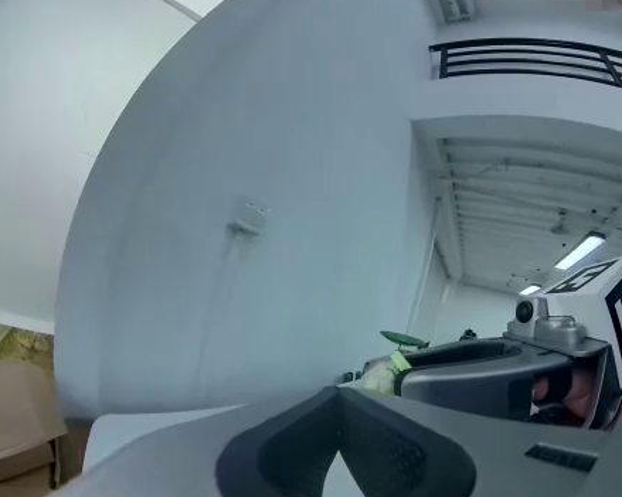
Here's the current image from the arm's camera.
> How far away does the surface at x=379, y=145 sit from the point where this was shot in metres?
From the viewpoint of this photo, the surface at x=379, y=145 is 1.08 metres away.
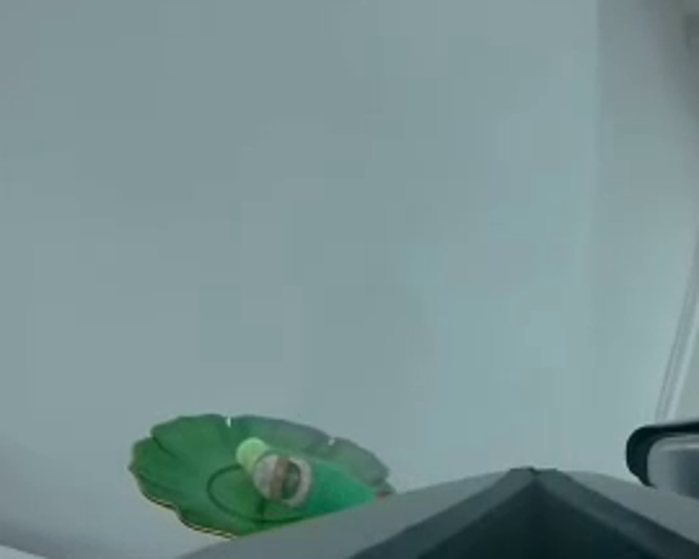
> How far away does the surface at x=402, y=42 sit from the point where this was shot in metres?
From the viewpoint of this photo, the surface at x=402, y=42 is 0.60 metres away.
